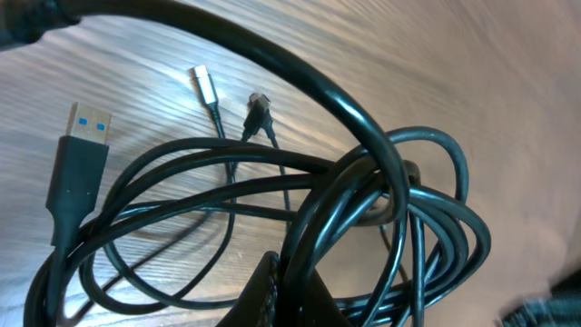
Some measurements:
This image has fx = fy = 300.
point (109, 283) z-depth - 22.0 centimetres.
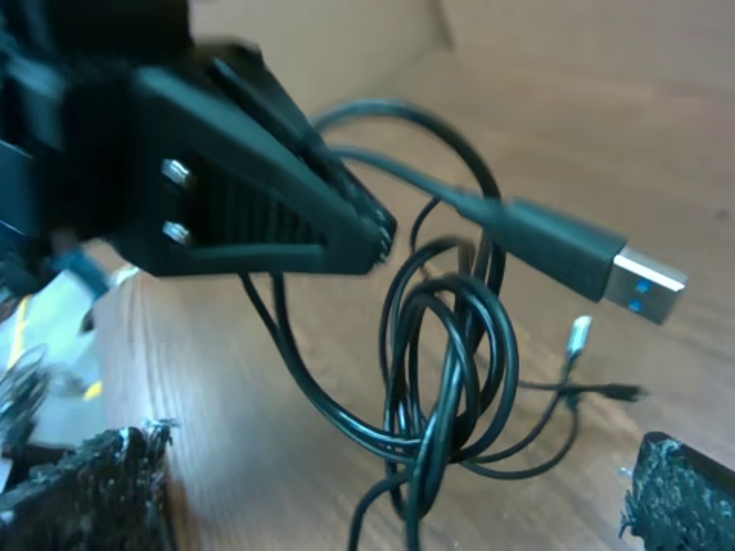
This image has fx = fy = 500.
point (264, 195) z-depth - 15.1 centimetres.
